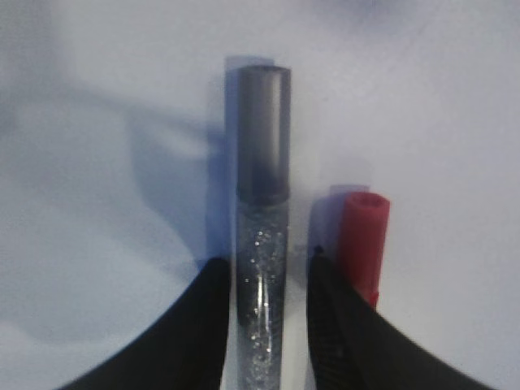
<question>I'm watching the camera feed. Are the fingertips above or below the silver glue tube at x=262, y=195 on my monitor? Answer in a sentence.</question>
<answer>The fingertips appear below the silver glue tube at x=262, y=195 in the photo.</answer>
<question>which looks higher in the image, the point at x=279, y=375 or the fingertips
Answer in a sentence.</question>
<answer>The fingertips are higher in the image.</answer>
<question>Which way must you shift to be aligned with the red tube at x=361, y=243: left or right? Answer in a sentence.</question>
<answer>Aligning the TCP with the red tube at x=361, y=243 requires a shift to the right.</answer>
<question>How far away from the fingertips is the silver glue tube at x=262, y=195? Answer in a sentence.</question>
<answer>The distance from the fingertips to the silver glue tube at x=262, y=195 is 3.7 cm.</answer>
